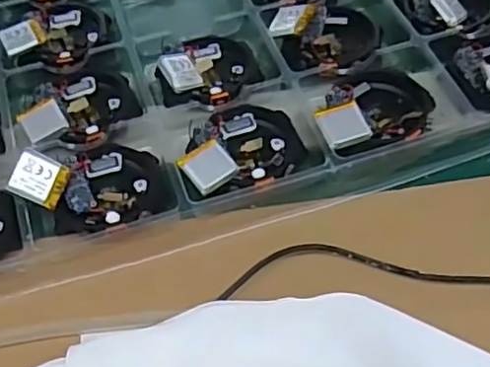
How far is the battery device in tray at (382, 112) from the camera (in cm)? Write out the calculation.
Endpoints: (316, 124), (429, 92)
True size ≈ 5.8 cm
Apparent size = sqrt((429 - 316)^2 + (124 - 92)^2) = 117 px
Focal length ≈ 620 px
Distance from the camera = focal length * true size / apparent size = 620 * 5.8 / 117 = 30.7 cm
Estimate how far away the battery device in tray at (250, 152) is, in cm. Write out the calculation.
Endpoints: (178, 168), (297, 132)
True size ≈ 6.0 cm
Apparent size = sqrt((297 - 178)^2 + (168 - 132)^2) = 124 px
Distance from the camera = focal length * true size / apparent size = 620 * 6.0 / 124 = 30.0 cm
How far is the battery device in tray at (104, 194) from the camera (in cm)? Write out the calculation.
Endpoints: (50, 213), (167, 175)
True size ≈ 5.7 cm
Apparent size = sqrt((167 - 50)^2 + (213 - 175)^2) = 123 px
Distance from the camera = focal length * true size / apparent size = 620 * 5.7 / 123 = 28.7 cm
